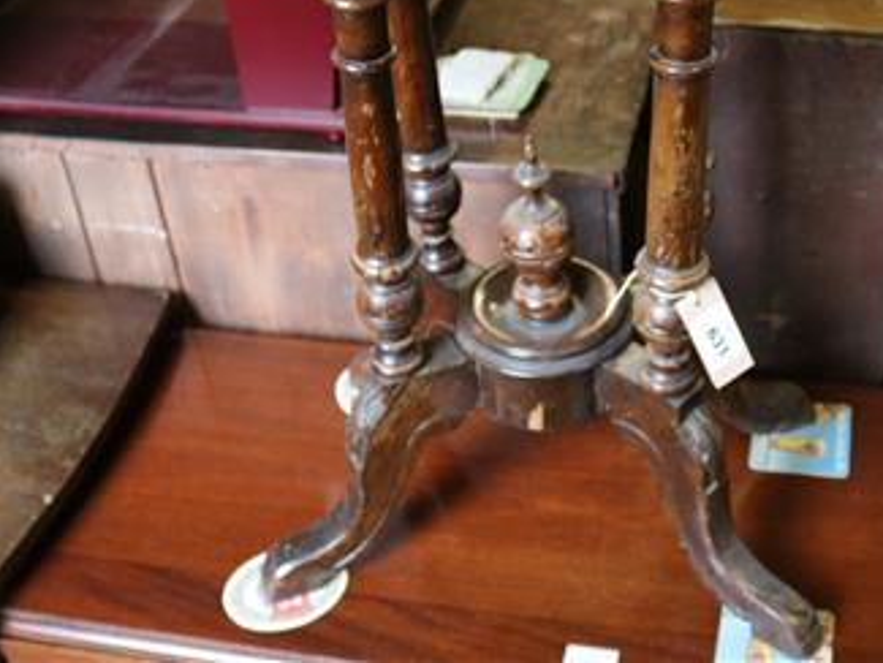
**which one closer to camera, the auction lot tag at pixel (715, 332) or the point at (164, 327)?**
auction lot tag at pixel (715, 332)

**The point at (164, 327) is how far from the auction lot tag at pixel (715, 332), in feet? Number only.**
2.1

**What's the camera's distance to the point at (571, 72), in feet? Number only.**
5.9

